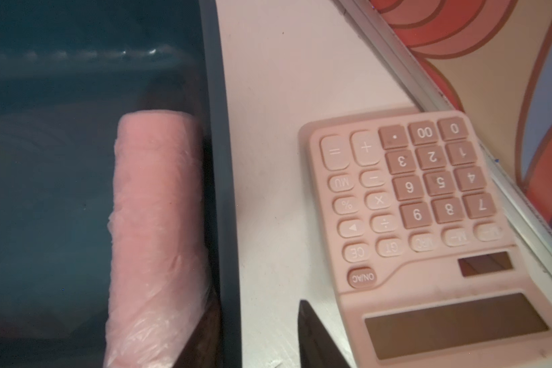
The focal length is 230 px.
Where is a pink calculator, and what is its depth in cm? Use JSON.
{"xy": [446, 310], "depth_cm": 13.2}
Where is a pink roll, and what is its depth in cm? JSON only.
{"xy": [160, 285], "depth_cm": 10.5}
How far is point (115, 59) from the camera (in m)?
0.165
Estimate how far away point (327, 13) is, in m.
0.184
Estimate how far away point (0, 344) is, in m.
0.148
